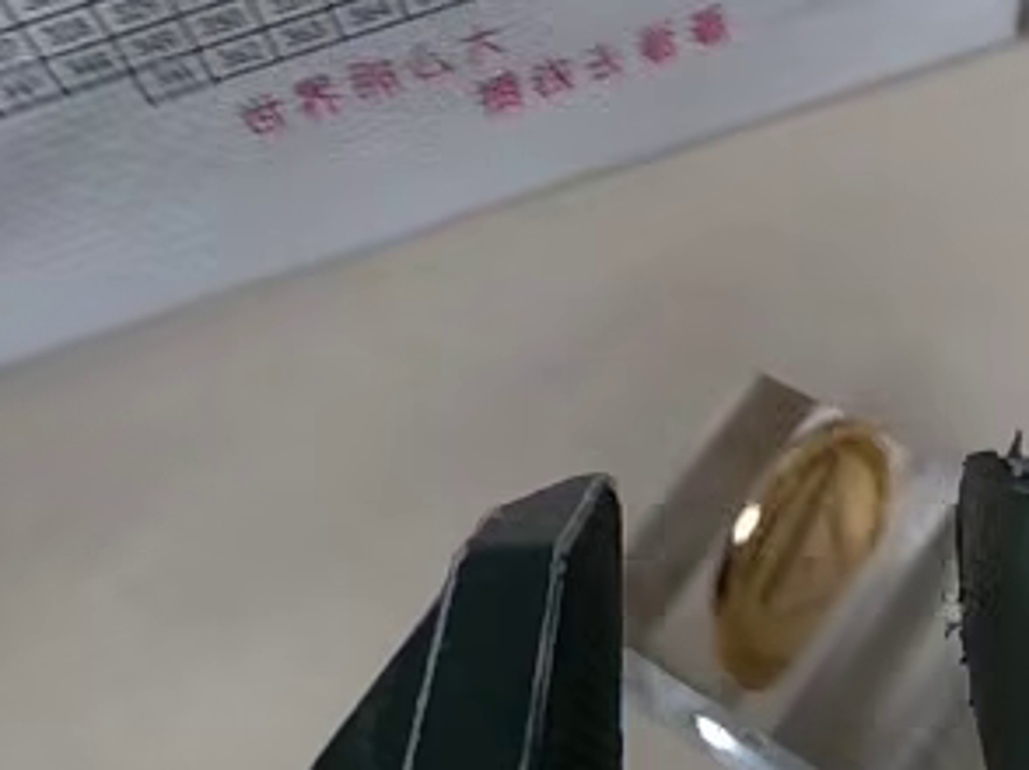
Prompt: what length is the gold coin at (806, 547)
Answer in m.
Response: I'd guess 0.025m.

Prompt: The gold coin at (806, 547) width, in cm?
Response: Best guess: 1.2cm.

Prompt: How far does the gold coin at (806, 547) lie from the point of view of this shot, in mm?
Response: It's about 124mm away.

